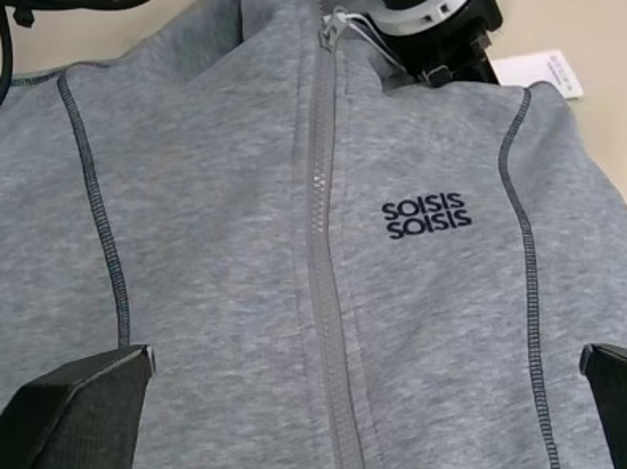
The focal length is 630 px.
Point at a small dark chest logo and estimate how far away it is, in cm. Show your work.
Location: (426, 217)
Opposite edges: (387, 221), (465, 207)
Apparent span = √((465 − 387)² + (221 − 207)²) = 79 px
Physical span ≈ 4.0 cm
Depth = focal length × physical span / apparent span = 630 × 4.0 / 79 = 31.9 cm
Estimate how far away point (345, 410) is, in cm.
24.8
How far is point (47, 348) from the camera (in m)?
0.25
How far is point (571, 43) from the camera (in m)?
0.50
